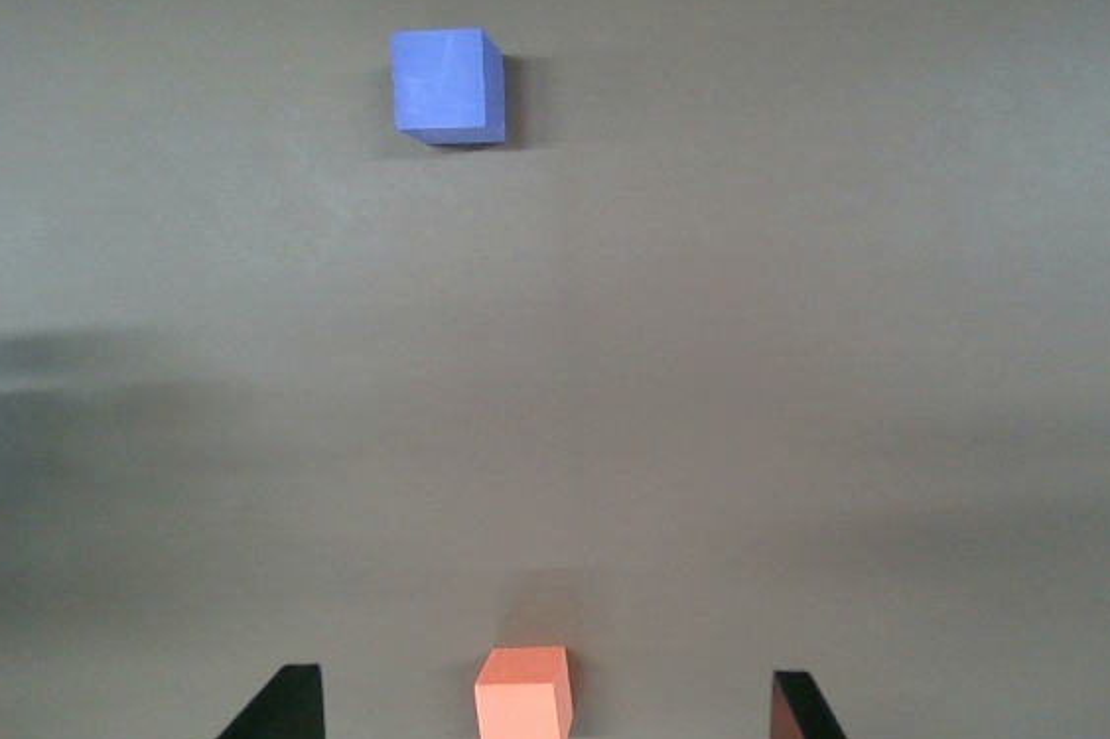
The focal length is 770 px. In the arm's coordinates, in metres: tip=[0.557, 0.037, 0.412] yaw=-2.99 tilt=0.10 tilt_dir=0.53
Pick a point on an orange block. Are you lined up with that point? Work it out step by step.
Orange block: pixel (523, 684)
Going straight down, the gripper lands at: (637, 401)
Error right in the picture ≈ -0.084 m
Error up in the picture ≈ -0.204 m
Picture right, in the arm's axes = (cos(yaw), sin(yaw)) = (cos(-2.99), sin(-2.99)) = (-0.989, -0.151)
Picture up, in the arm's axes = (-sin(yaw), cos(yaw)) = (0.151, -0.989)
Move = error right * picture right + error up * picture up = -0.084 * (-0.989, -0.151) + (-0.204) * (0.151, -0.989) = (0.052, 0.214) m
Target = tip + move = (0.557, 0.037) + (0.052, 0.214) = (0.609, 0.251) m
Distance to move = sqrt(0.052^2 + 0.214^2) = 0.220 m
Lined up (within 0.02 m)? 0.220 >= 0.02, so no
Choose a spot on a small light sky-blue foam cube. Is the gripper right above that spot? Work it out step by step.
Small light sky-blue foam cube: pixel (448, 69)
Going straight down, the gripper lands at: (637, 401)
Error right in the picture ≈ -0.115 m
Error up in the picture ≈ 0.224 m
Picture right, in the arm's axes = (cos(yaw), sin(yaw)) = (cos(-2.99), sin(-2.99)) = (-0.989, -0.151)
Picture up, in the arm's axes = (-sin(yaw), cos(yaw)) = (0.151, -0.989)
Move = error right * picture right + error up * picture up = -0.115 * (-0.989, -0.151) + 0.224 * (0.151, -0.989) = (0.148, -0.204) m
Target = tip + move = (0.557, 0.037) + (0.148, -0.204) = (0.705, -0.167) m
Distance to move = sqrt(0.148^2 + (-0.204)^2) = 0.252 m
Lined up (within 0.02 m)? 0.252 >= 0.02, so no
